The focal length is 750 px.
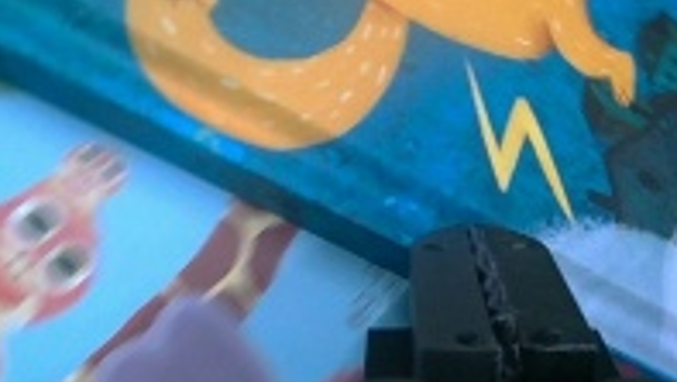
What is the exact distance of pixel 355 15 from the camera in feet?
0.430

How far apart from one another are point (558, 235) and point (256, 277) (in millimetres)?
53

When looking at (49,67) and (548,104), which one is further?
(548,104)

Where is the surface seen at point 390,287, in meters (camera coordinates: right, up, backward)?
(0.007, -0.014, -0.104)

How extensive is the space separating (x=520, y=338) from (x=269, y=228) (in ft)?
0.163

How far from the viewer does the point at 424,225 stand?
0.109 meters

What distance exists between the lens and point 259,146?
0.379 ft

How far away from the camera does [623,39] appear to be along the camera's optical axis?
0.148 metres

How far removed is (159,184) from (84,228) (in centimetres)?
1.3

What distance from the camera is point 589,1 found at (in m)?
0.149

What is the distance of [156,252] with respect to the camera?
109mm

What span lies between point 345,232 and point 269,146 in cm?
1.7

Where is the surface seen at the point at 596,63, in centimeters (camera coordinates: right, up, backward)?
(5.0, 2.4, -14.3)

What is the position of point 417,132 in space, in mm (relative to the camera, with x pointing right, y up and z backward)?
(13, 10, -126)

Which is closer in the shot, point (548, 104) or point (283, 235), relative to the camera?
point (283, 235)

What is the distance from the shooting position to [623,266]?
0.128 m

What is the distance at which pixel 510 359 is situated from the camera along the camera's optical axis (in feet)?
0.258

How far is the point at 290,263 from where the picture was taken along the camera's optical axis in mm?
115

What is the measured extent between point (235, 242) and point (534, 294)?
4.7 cm
